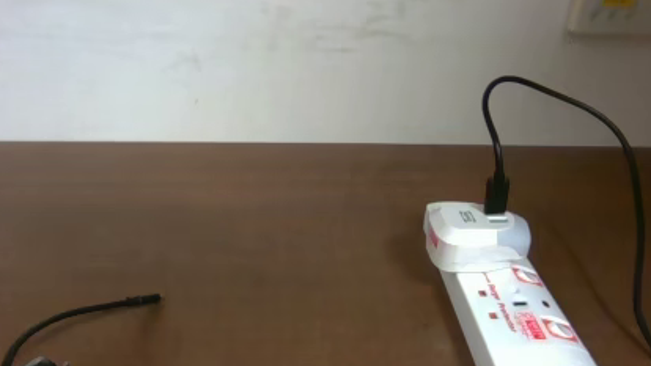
**Question:** Distance from the spot at [387, 132] to the spot at [297, 190] in cm? Digits only.
**Answer:** 16.8

**Question:** Estimate depth: the spot at [225, 311]. Answer in cm. Digits only.
**Answer:** 35.6

**Question:** How far away from the viewer does the spot at [247, 82] sit in cm? Digits only.
**Answer:** 59.1

